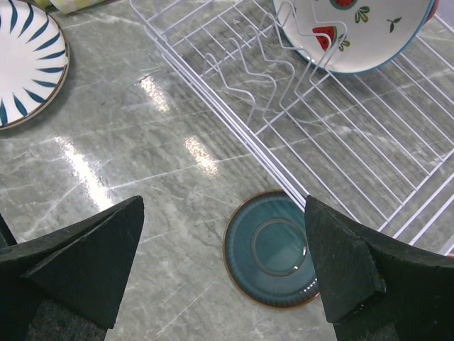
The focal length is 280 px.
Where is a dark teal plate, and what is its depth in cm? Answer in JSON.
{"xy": [273, 247], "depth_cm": 34.8}
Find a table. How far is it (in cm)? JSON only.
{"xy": [106, 156], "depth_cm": 36.9}
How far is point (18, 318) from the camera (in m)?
0.066
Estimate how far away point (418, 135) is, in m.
0.400
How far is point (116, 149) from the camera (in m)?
0.372
